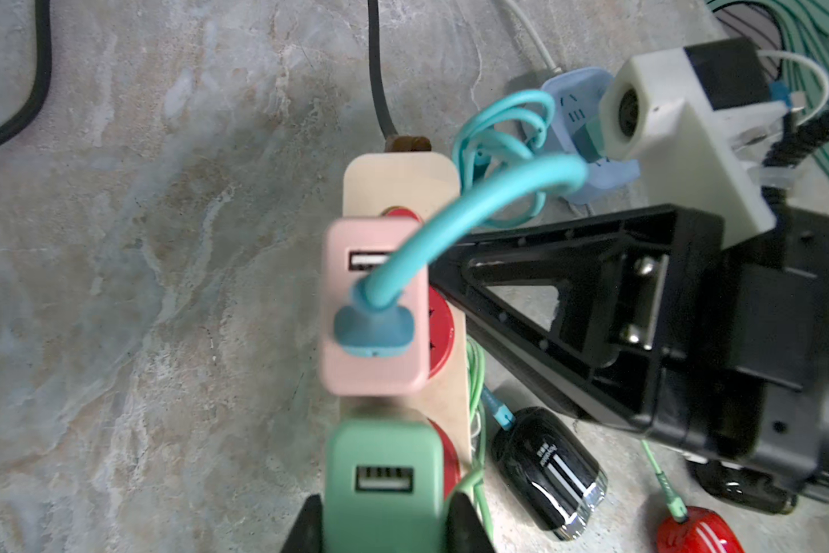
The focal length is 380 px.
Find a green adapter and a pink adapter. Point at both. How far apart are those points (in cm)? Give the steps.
Green adapter: at (378, 473), depth ≈ 8.3 cm
Pink adapter: at (373, 373), depth ≈ 8.7 cm
Gap across the image ≈ 1.9 cm
Depth gap = 8.7 − 8.3 = 0.4 cm
Total distance = √(gap across the image² + depth gap²) = √(1.9² + 0.4²) = 1.9 cm
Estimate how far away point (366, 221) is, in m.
0.089
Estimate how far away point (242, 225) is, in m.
0.250
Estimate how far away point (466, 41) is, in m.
0.336
